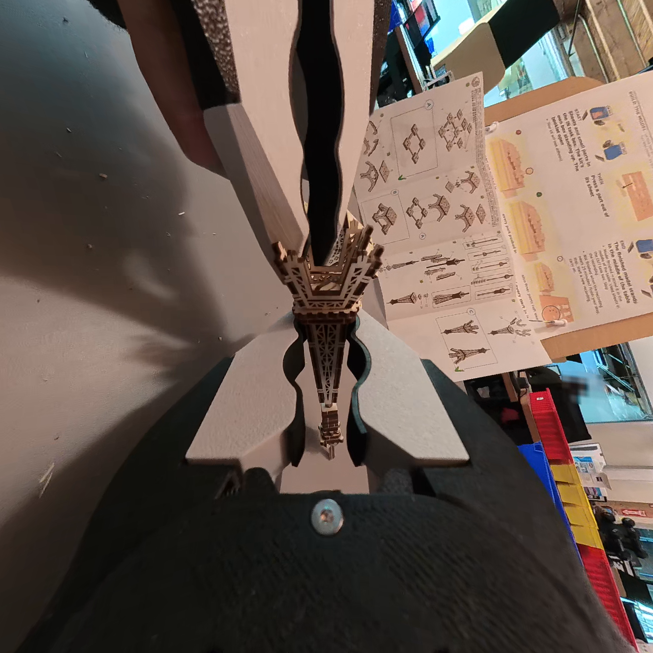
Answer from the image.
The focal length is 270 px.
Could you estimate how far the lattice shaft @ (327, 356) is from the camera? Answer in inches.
5.0
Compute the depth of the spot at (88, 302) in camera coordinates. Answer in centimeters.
10.5
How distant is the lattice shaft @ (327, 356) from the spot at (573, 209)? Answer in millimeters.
414
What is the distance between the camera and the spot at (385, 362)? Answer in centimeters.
9.1
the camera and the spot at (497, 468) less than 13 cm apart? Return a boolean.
true
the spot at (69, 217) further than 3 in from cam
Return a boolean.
true
